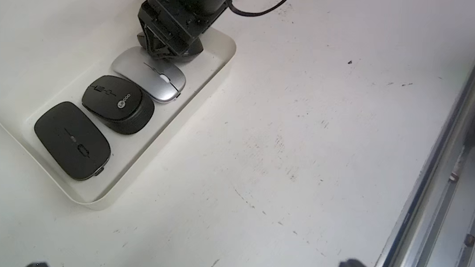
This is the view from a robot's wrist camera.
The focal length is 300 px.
13 centimeters wide hole, the black mouse at (115, 99) pass or not
Reply YES or NO.
Answer:
YES.
Range to the black mouse at (115, 99), in cm? Roughly is fine.
Answer:
About 37 centimeters.
Range to the silver mouse at (156, 75), in cm? Roughly is fine.
Answer:
Around 42 centimeters.
